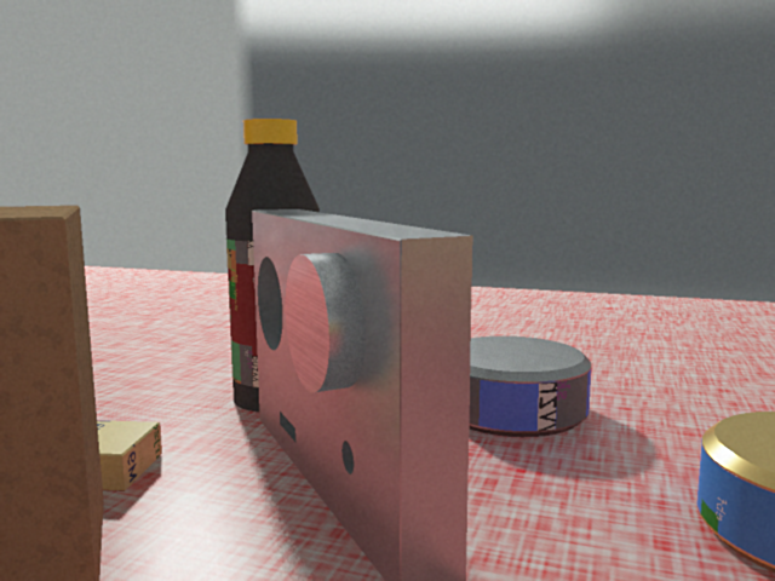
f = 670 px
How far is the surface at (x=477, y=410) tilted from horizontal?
90 degrees
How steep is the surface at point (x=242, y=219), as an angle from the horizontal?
90 degrees
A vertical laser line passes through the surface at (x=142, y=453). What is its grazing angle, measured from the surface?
0 degrees
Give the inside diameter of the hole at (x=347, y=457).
1.2cm
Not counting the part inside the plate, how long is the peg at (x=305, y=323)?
1.3cm
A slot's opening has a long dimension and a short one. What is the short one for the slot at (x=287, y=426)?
0.7cm
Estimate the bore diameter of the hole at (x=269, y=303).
4.7cm
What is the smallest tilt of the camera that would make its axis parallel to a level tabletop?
10 degrees
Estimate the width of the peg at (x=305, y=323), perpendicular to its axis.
4.9cm
